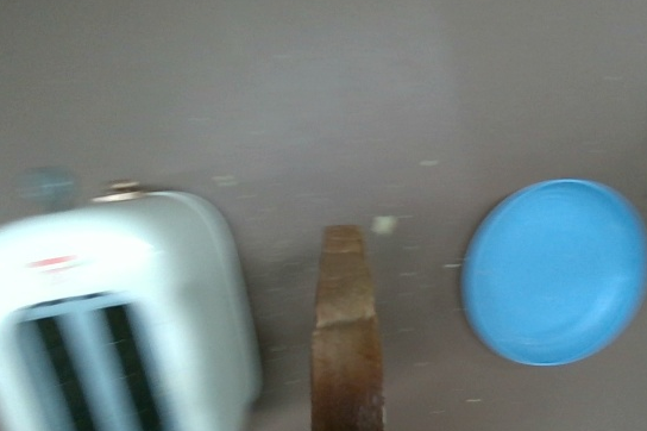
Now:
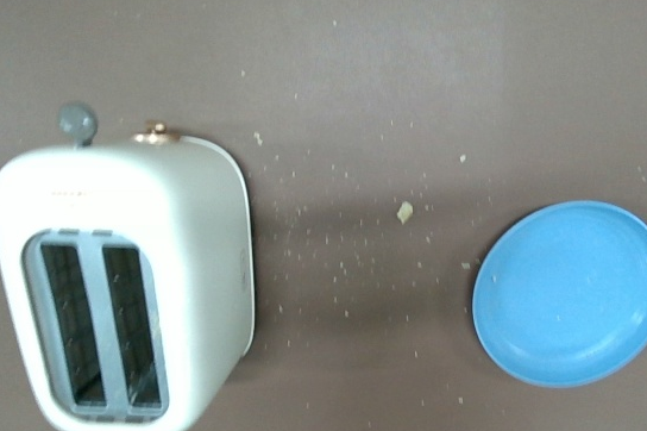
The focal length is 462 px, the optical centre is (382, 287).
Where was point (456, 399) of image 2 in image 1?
[469, 400]
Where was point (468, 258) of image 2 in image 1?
[450, 259]
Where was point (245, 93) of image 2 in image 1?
[204, 139]
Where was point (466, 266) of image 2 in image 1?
[450, 266]
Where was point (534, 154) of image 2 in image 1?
[493, 146]
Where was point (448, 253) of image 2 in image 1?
[433, 256]
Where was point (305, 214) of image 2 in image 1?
[285, 247]
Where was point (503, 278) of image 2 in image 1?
[490, 270]
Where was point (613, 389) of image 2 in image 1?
[614, 356]
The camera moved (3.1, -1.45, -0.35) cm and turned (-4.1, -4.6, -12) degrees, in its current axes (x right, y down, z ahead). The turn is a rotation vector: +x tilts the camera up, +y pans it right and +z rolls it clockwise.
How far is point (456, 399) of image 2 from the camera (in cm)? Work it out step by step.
Same point in image 1: (469, 400)
Lens distortion: small
With the camera's turn undone = (469, 400) rotated by (4.1, 4.6, 12) degrees = (484, 387)
Parallax in x = 484 - 456 = 28 px
Pixels from centre = 484 - 382 = 102 px
Depth = (focal length · move right - pixels from centre · move ahead) / parallax = (462 · 3.1 - 102 · (-0.35)) / 28 = (1432.2 - (-35.7)) / 28 = 1467.9 / 28 = 52.4 cm
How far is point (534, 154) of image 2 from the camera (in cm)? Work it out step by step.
Same point in image 1: (493, 146)
Lens distortion: small
With the camera's turn undone = (493, 146) rotated by (4.1, 4.6, 12) degrees = (568, 137)
Parallax in x = 568 - 534 = 34 px
Pixels from centre = 568 - 382 = 186 px
Depth = (focal length · move right - pixels from centre · move ahead) / parallax = (462 · 3.1 - 186 · (-0.35)) / 34 = (1432.2 - (-65.1)) / 34 = 1497.3 / 34 = 44.0 cm
